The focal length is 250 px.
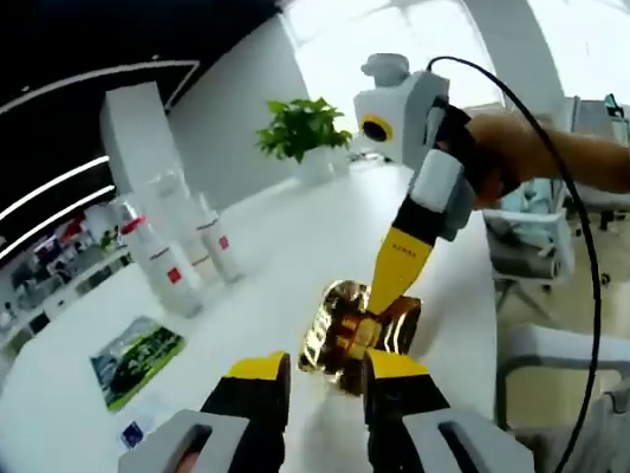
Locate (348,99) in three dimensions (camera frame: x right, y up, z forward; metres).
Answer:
(0.295, 1.240, 2.023)

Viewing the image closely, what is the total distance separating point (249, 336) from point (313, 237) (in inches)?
5.81

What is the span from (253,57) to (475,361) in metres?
2.905

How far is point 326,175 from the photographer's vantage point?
0.602 metres

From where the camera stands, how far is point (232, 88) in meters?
2.383

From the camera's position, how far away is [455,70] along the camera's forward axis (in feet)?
4.722

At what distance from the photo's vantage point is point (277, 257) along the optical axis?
0.902 feet

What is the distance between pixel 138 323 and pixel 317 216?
283 millimetres

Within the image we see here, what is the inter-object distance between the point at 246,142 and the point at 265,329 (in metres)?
2.859

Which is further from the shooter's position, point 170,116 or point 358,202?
point 170,116

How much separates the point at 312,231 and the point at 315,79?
2.266 metres

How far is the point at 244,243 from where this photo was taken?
0.361 metres

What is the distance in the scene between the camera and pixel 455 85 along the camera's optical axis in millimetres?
1503

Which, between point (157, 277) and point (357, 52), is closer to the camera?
point (157, 277)

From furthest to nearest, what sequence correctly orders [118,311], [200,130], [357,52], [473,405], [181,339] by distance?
[200,130] → [357,52] → [118,311] → [181,339] → [473,405]

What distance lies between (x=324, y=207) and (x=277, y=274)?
6.57 inches

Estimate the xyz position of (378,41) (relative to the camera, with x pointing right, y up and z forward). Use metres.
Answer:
(0.539, 1.677, 1.627)

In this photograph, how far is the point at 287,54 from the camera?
1980mm

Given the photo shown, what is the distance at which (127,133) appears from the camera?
2003 mm

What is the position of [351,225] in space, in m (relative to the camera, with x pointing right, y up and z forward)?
(0.041, 0.013, 0.281)

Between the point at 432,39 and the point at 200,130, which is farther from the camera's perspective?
the point at 200,130

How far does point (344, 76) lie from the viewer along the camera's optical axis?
1.913 metres

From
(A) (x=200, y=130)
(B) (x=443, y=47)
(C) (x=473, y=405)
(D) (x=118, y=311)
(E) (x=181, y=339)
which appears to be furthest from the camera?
(A) (x=200, y=130)
